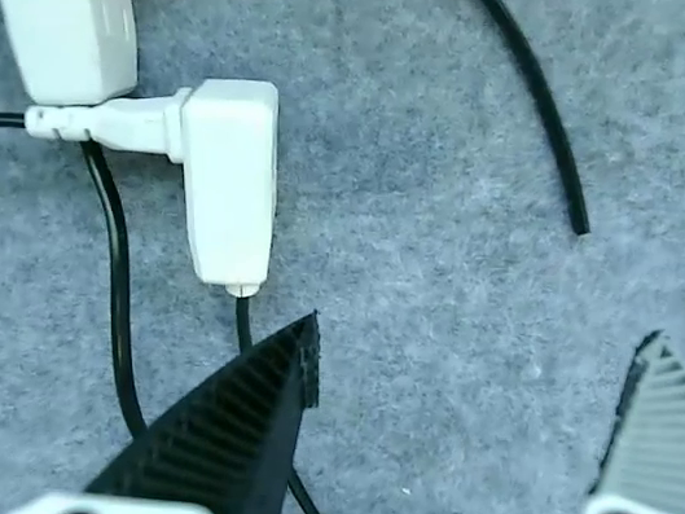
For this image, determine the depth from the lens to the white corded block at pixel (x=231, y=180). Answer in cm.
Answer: Maybe 13.7 cm.
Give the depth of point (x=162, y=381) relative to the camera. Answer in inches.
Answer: It's about 7.6 in away.
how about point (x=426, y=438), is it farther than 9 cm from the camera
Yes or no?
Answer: Yes
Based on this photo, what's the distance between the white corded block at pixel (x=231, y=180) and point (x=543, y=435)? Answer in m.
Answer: ~0.130 m
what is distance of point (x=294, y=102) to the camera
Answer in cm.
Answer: Looks like 15.8 cm.
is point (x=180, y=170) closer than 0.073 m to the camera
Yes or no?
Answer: No
